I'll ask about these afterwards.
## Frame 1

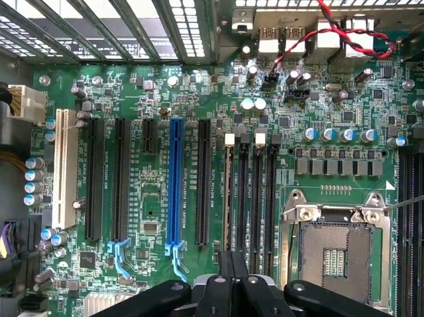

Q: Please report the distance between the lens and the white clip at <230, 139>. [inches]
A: 6.8 inches
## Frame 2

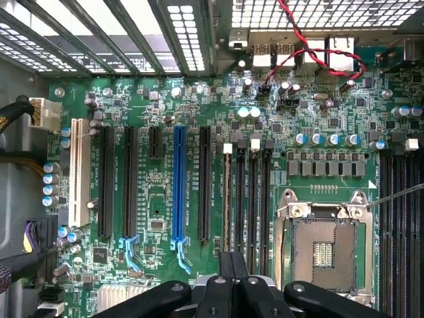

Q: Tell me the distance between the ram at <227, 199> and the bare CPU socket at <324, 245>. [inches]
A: 3.4 inches
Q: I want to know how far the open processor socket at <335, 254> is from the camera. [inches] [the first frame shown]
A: 7.4 inches
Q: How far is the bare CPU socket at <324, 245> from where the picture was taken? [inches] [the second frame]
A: 8.2 inches
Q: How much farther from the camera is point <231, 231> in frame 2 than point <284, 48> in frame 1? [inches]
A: 1.2 inches
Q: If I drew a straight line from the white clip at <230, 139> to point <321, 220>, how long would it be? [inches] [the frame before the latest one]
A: 3.5 inches
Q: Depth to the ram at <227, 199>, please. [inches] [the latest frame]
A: 8.2 inches
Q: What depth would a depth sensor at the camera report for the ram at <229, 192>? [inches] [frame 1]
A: 7.5 inches
